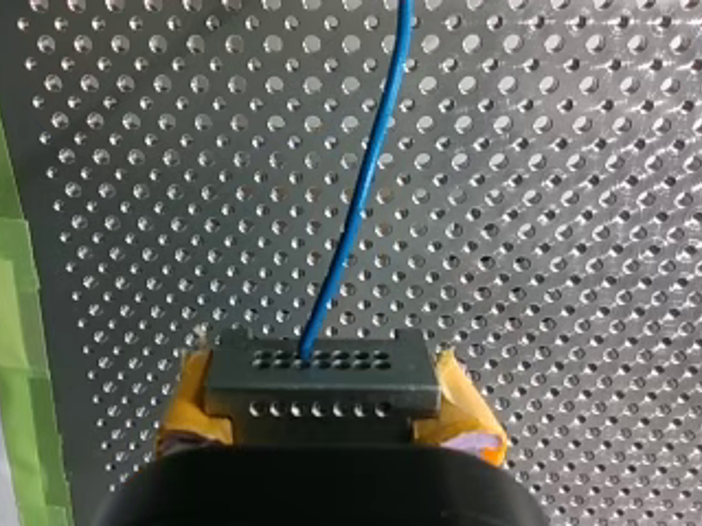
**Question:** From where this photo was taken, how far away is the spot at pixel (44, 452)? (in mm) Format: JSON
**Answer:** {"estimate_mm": 464}

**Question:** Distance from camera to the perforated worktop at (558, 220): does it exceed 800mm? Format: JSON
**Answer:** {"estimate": false}

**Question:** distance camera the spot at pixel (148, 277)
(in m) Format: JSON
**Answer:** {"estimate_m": 0.400}

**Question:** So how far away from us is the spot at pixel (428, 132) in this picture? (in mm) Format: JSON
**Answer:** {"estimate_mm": 358}

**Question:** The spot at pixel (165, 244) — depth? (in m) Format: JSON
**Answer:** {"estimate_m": 0.390}

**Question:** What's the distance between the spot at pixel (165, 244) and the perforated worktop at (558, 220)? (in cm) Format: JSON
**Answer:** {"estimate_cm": 22.7}

